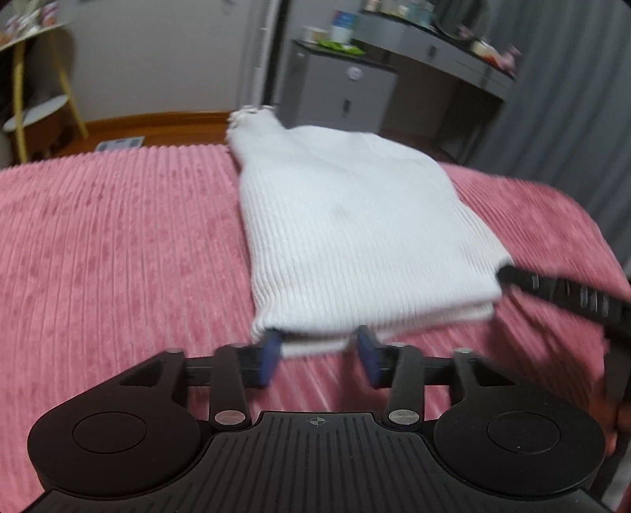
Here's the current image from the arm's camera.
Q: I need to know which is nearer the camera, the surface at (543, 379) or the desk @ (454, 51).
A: surface at (543, 379)
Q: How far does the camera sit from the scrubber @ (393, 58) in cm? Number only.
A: Not visible.
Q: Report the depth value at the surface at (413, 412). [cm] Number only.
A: 6.4
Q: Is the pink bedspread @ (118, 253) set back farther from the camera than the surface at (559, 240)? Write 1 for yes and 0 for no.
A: 0
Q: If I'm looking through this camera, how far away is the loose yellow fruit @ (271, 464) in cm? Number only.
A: Loose yellow fruit not found.
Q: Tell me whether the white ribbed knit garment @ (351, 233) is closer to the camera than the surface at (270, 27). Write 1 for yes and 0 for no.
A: 1
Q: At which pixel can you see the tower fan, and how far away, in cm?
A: No tower fan in this image.
